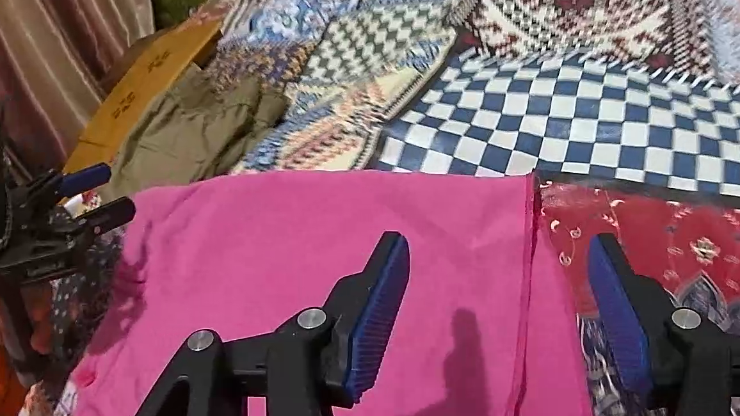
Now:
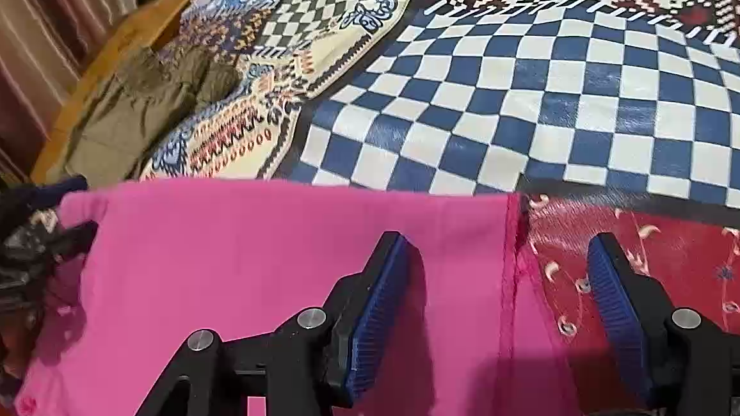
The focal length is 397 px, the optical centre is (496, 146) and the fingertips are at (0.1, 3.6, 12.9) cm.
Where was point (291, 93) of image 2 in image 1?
[371, 115]
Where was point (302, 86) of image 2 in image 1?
[378, 110]
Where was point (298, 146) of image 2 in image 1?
[379, 151]
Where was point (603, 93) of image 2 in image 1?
[587, 117]
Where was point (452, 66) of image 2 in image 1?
[485, 99]
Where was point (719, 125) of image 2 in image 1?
[665, 136]
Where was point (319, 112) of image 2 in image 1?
[394, 128]
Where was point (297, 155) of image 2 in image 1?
[378, 157]
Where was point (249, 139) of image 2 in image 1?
[339, 147]
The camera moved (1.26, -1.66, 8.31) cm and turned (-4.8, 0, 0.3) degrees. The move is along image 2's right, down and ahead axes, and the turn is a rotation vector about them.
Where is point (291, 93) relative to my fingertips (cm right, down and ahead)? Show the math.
In image 1: (371, 115)
Lens distortion: too large to triangulate
Depth ≈ 17.1 cm
Right of the camera ≈ -9.8 cm
Down from the camera ≈ -2.6 cm
Offset = (right, down, depth) − fingertips = (-9.8, -2.6, 17.1) − (0.1, 3.6, 12.9) = (-9.9, -6.2, 4.2) cm
If I closed now, would that point be between the fingertips? no
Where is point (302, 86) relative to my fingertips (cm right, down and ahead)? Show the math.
In image 1: (378, 110)
Lens distortion: too large to triangulate
Depth ≈ 17.2 cm
Right of the camera ≈ -9.3 cm
Down from the camera ≈ -2.9 cm
Offset = (right, down, depth) − fingertips = (-9.3, -2.9, 17.2) − (0.1, 3.6, 12.9) = (-9.4, -6.5, 4.3) cm
If I closed now, would that point be between the fingertips? no
